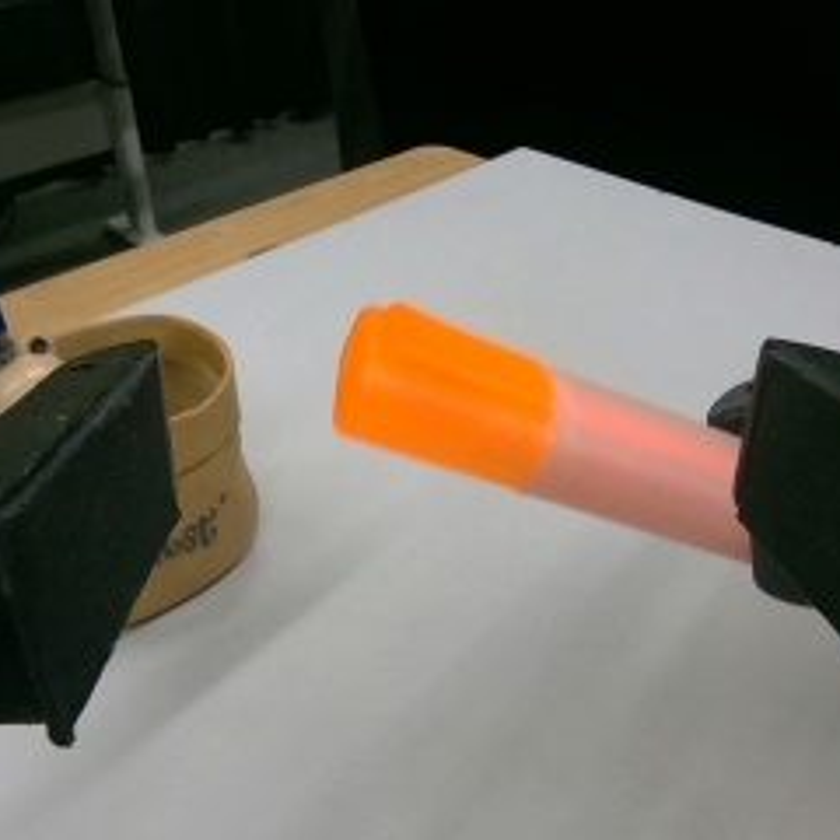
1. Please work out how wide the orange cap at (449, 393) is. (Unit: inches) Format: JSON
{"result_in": 0.9}
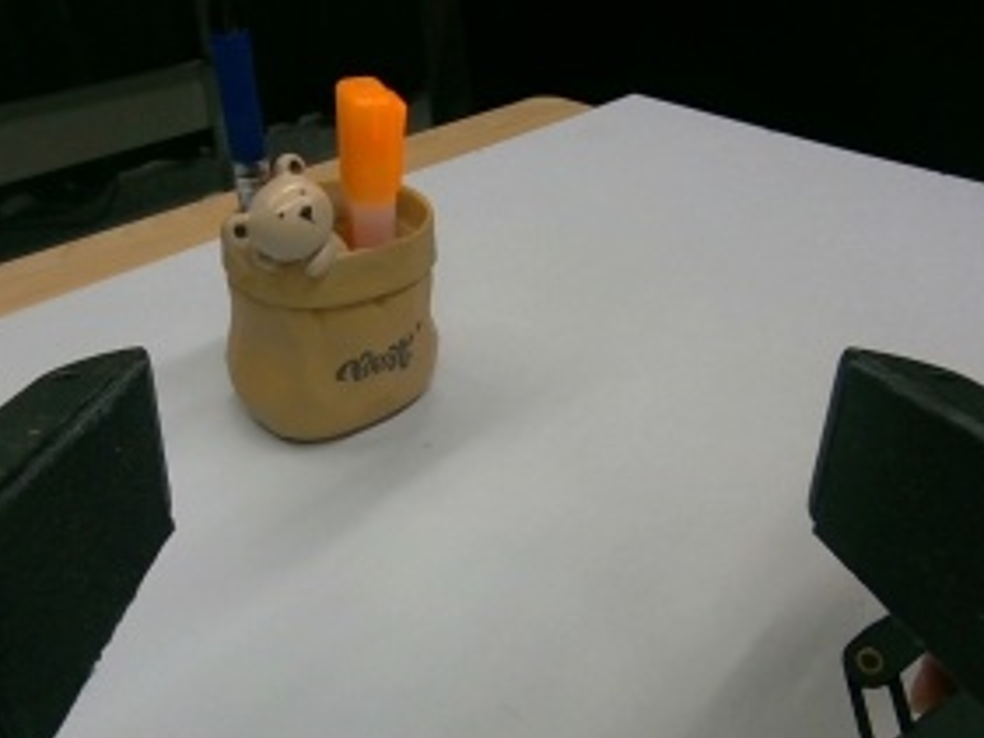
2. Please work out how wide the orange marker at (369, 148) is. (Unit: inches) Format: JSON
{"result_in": 0.9}
